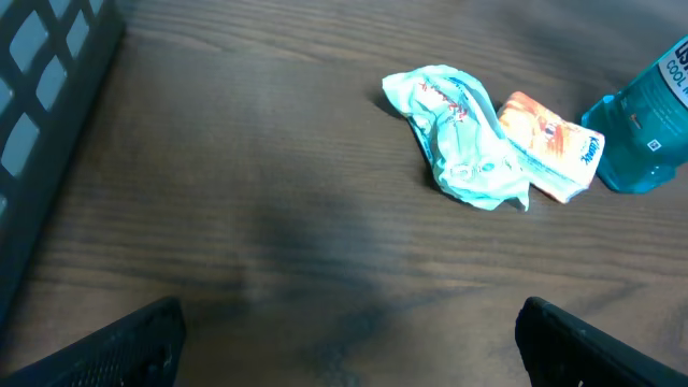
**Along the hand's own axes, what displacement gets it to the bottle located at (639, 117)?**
It needs 20.3 cm right, 1.5 cm up and 16.7 cm forward.

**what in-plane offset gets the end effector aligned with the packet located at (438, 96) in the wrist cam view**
6.0 cm right and 3.0 cm up in the end effector's frame.

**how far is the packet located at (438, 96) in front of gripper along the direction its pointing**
I'd say 16.0 cm.

